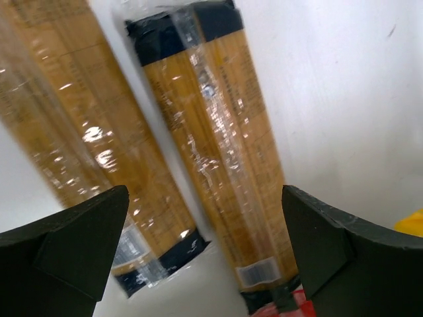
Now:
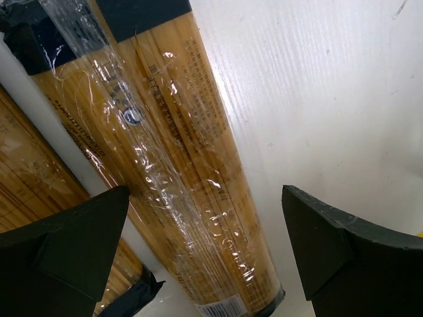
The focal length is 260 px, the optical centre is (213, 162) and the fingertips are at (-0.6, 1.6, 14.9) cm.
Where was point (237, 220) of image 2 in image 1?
[273, 183]
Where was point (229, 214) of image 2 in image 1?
[267, 176]
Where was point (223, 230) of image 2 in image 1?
[263, 192]
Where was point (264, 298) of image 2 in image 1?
[294, 266]
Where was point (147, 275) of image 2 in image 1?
[200, 231]
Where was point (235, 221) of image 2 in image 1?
[271, 184]
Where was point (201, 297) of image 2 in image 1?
[242, 258]
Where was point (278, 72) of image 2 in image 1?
[299, 76]
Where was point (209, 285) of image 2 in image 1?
[250, 248]
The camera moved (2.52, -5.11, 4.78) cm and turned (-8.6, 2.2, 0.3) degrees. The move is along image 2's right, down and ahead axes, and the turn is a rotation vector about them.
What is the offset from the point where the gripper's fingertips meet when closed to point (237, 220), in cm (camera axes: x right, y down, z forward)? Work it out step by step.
Match in image 1: (273, 183)
Lens distortion: small
Corrected for the turn = (273, 183) rotated by (8.6, -2.2, -0.3) degrees = (263, 144)
Disparity in y = 144 − 220 = -76 px
Pixels from centre = 144 − 162 = -18 px
Depth = (focal length × move down − pixels from centre × move ahead) ÷ disparity = (260 × (-5.11) − (-18) × 4.78) ÷ (-76) = (-1328.6 − (-86.04)) ÷ (-76) = -1242.56 ÷ (-76) = 16.3 cm
Right of the camera = (x − centre x) × depth ÷ focal length = (237 − 213) × 16.3 ÷ 260 = 1.5 cm
Down from the camera = (y − centre y) × depth ÷ focal length = (220 − 162) × 16.3 ÷ 260 = 3.6 cm
From the fingertips = (right, down, depth) − fingertips = (1.5, 3.6, 16.3) − (-0.6, 1.6, 14.9) = (2.1, 2.0, 1.4) cm
Between the fingers? no
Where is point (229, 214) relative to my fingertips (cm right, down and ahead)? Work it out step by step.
Match in image 1: (267, 176)
Lens distortion: small
Corrected for the turn = (267, 176) rotated by (8.6, -2.2, -0.3) degrees = (257, 137)
Disparity in y = 137 − 214 = -77 px
Pixels from centre = 137 − 162 = -25 px
Depth = (focal length × move down − pixels from centre × move ahead) ÷ disparity = (260 × (-5.11) − (-25) × 4.78) ÷ (-77) = (-1328.6 − (-119.5)) ÷ (-77) = -1209.1 ÷ (-77) = 15.7 cm
Right of the camera = (x − centre x) × depth ÷ focal length = (229 − 213) × 15.7 ÷ 260 = 1.0 cm
Down from the camera = (y − centre y) × depth ÷ focal length = (214 − 162) × 15.7 ÷ 260 = 3.1 cm
From the fingertips = (right, down, depth) − fingertips = (1.0, 3.1, 15.7) − (-0.6, 1.6, 14.9) = (1.6, 1.5, 0.8) cm
Between the fingers? maybe
